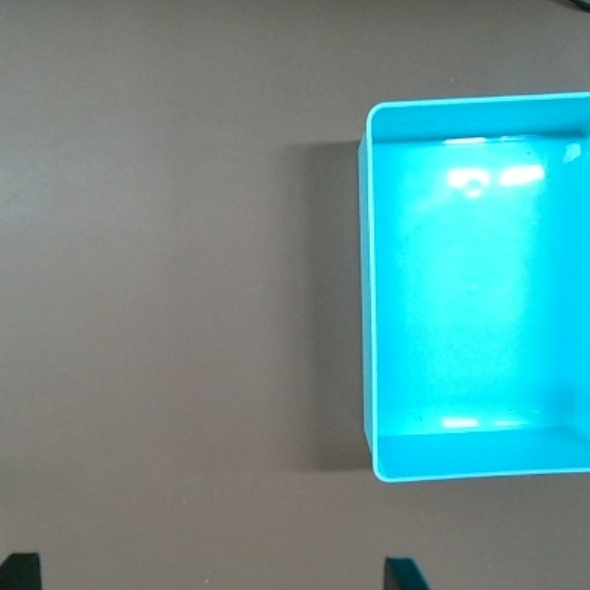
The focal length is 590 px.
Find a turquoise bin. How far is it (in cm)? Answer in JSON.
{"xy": [510, 210], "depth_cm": 58.0}
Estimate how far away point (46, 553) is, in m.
0.643
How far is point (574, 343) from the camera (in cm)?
59.8
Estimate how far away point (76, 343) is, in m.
0.603
